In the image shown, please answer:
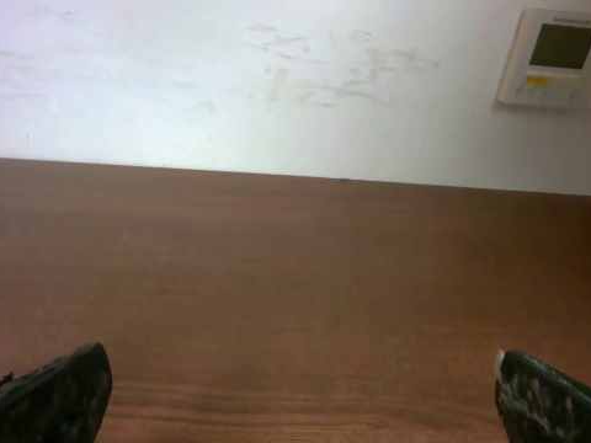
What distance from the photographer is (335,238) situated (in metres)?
0.48

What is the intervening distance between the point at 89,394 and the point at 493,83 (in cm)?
64.1

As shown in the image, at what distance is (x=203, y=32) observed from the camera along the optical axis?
20.92 inches

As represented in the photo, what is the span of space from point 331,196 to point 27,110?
0.45 meters

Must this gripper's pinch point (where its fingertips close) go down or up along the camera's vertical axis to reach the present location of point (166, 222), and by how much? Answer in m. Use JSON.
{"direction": "up", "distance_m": 0.034}

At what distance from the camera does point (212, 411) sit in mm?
271

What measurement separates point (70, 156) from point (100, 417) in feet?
1.99

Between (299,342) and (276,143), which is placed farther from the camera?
(276,143)

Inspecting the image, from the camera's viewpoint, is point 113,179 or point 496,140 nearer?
point 113,179

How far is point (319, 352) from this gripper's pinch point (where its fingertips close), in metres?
0.24

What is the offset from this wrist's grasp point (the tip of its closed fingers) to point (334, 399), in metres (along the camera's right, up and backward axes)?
(0.026, -0.094, -0.192)

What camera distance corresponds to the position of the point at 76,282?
377mm

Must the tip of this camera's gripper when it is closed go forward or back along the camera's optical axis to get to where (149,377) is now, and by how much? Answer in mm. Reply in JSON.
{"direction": "forward", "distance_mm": 197}

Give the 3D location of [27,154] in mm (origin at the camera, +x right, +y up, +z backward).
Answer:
(-398, 100, -600)

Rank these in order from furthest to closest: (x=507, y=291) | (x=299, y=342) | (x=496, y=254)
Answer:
(x=496, y=254) > (x=507, y=291) > (x=299, y=342)

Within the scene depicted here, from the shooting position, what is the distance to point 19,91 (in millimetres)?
558

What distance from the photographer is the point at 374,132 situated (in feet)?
1.98

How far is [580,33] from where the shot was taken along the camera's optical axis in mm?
539

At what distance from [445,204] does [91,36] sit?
1.773ft

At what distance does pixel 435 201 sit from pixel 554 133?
0.747ft

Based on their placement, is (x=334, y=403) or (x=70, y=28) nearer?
(x=334, y=403)

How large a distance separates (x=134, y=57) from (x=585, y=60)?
2.086 feet

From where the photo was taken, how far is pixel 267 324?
348 mm

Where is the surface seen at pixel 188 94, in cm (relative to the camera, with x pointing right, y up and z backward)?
(-15.0, 18.0, -56.8)

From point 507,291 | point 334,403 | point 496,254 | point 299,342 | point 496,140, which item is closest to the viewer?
point 334,403

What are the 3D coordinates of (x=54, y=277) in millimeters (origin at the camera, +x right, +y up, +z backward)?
(-226, -53, -380)

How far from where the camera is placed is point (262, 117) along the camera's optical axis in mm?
588
